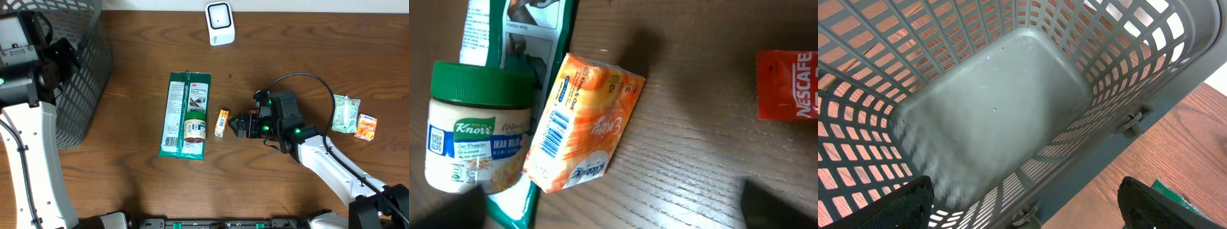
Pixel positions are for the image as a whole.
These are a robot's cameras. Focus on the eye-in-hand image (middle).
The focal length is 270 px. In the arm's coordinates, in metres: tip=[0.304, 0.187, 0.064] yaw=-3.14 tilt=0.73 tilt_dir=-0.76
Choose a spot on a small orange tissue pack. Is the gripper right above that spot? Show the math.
Small orange tissue pack: at (582, 123)
Where the gripper would land: (679, 169)
Offset right in the image ≈ -0.034 m
Offset up in the image ≈ 0.028 m
Image right, in the arm's axes = (cos(yaw), sin(yaw)) = (cos(-3.14), sin(-3.14)) = (-1.000, -0.002)
Image up, in the arm's axes = (-sin(yaw), cos(yaw)) = (0.002, -1.000)
Move = offset right × image right + offset up × image up = -0.034 × (-1.000, -0.002) + 0.028 × (0.002, -1.000) = (0.034, -0.028) m
Goal = tip + move = (0.304, 0.187) + (0.034, -0.028) = (0.338, 0.159) m
Length of the move = √(0.034² + (-0.028)²) = 0.044 m
Lined up (within 0.02 m)? 0.044 ≥ 0.02, so no
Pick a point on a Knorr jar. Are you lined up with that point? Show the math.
Knorr jar: at (474, 126)
Where the gripper would land: (679, 169)
Offset right in the image ≈ -0.108 m
Offset up in the image ≈ 0.024 m
Image right, in the arm's axes = (cos(yaw), sin(yaw)) = (cos(-3.14), sin(-3.14)) = (-1.000, -0.002)
Image up, in the arm's axes = (-sin(yaw), cos(yaw)) = (0.002, -1.000)
Move = offset right × image right + offset up × image up = -0.108 × (-1.000, -0.002) + 0.024 × (0.002, -1.000) = (0.108, -0.024) m
Goal = tip + move = (0.304, 0.187) + (0.108, -0.024) = (0.412, 0.163) m
Length of the move = √(0.108² + (-0.024)²) = 0.111 m
Lined up (within 0.02 m)? 0.111 ≥ 0.02, so no
